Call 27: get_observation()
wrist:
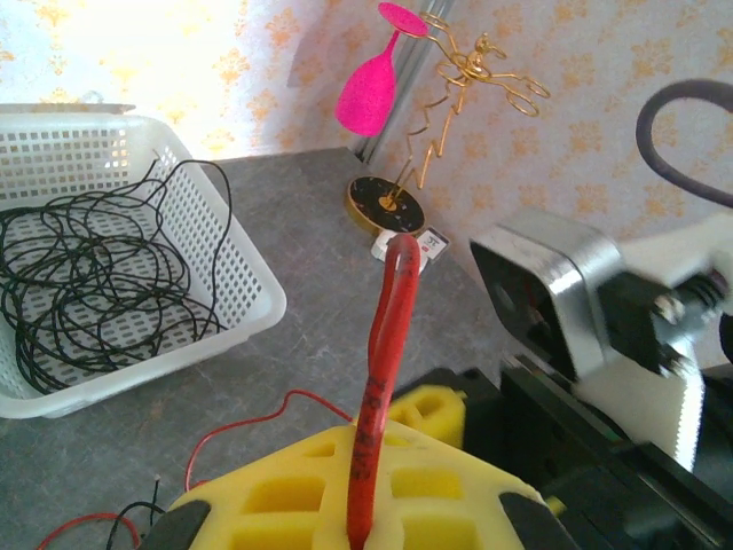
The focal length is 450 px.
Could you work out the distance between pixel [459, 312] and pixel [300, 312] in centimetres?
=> 27.6cm
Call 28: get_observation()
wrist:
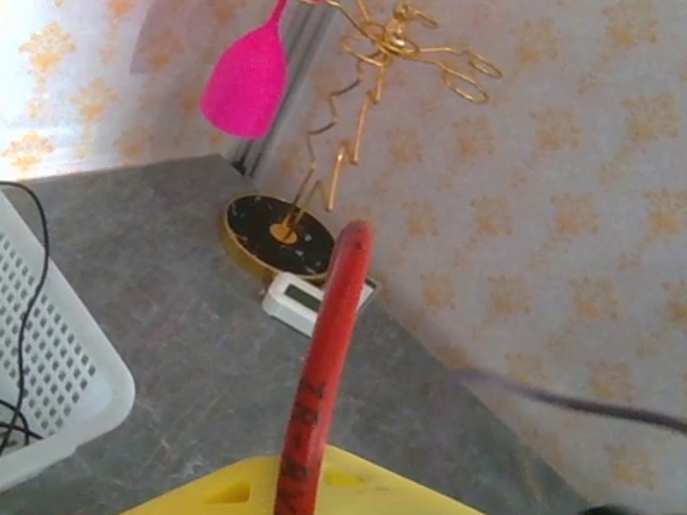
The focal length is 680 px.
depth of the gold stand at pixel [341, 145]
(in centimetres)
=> 84.9cm
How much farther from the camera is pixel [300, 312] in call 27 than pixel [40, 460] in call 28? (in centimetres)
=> 22.3cm
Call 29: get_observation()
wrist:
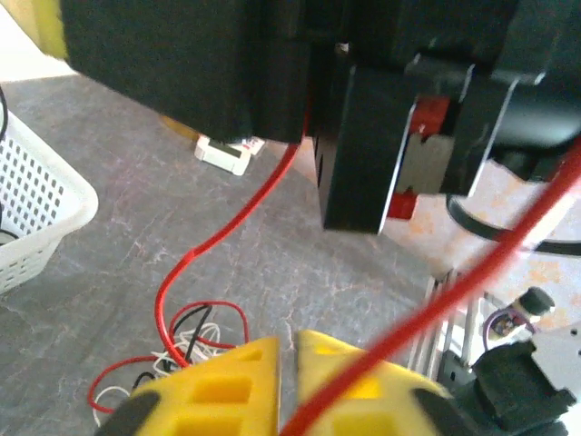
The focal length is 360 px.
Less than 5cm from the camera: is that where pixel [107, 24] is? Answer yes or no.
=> No
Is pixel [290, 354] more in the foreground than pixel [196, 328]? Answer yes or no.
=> Yes
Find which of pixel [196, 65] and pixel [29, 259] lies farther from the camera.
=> Pixel [29, 259]
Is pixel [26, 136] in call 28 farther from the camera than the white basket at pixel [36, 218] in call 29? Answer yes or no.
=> Yes
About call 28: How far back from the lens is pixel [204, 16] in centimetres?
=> 75.9cm
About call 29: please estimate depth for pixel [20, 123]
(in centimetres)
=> 33.4cm
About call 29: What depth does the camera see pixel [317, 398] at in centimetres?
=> 6.0cm
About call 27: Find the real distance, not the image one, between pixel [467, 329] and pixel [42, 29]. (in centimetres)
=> 66.0cm
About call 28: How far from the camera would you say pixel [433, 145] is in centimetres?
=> 82.6cm
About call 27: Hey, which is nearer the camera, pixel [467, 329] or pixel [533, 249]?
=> Pixel [533, 249]
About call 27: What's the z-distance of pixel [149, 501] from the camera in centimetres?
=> 40.1cm
